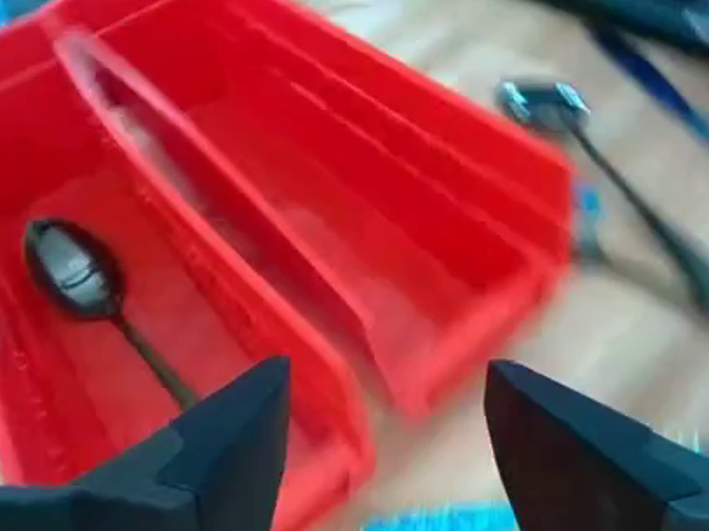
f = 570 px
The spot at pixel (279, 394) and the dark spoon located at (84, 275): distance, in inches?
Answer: About 9.6 in apart.
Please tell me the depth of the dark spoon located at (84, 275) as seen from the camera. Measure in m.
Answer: It's 0.295 m away.
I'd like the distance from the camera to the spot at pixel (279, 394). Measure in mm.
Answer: 91 mm, roughly.
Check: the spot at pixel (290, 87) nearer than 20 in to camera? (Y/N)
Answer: Y.
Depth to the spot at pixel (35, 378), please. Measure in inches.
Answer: It's roughly 9.4 in from the lens.
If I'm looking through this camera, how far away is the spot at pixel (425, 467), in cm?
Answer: 25.2 cm or so.
